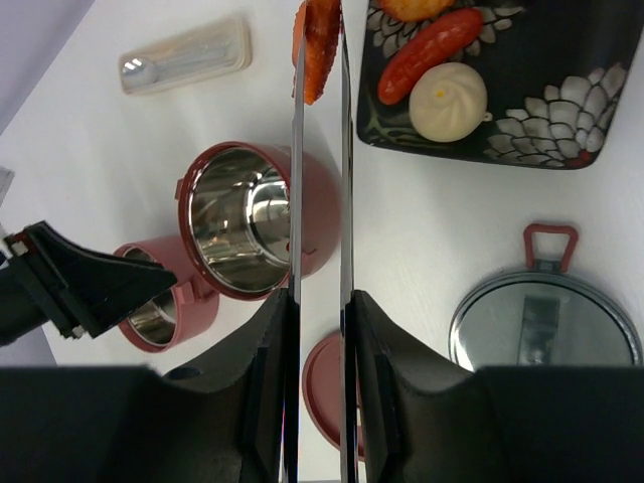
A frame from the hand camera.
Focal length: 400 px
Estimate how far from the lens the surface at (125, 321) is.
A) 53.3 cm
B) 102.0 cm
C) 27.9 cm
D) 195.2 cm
A)
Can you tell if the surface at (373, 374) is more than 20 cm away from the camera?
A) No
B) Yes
A)
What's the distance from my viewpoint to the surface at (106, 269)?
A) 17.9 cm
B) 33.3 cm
B)
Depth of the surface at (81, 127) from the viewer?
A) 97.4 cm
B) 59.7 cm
B)
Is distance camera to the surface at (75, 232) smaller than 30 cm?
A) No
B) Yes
A)
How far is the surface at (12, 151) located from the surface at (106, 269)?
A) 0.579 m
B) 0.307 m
A)
